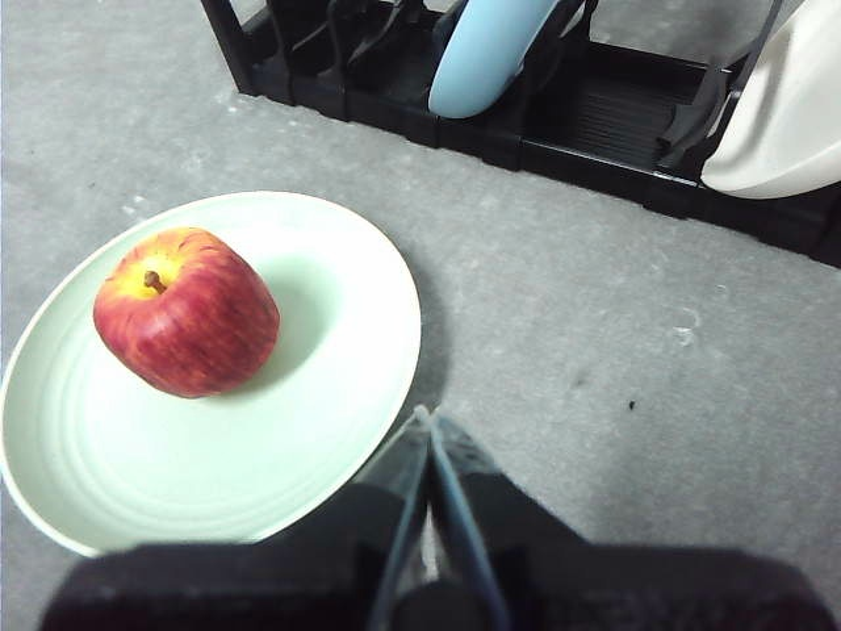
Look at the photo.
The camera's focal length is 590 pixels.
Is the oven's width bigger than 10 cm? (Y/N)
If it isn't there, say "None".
None
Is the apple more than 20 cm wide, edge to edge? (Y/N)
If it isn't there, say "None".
N
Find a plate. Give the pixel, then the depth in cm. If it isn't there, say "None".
(314, 395), 28.0 cm
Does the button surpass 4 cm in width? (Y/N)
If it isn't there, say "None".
None
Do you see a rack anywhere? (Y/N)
Y
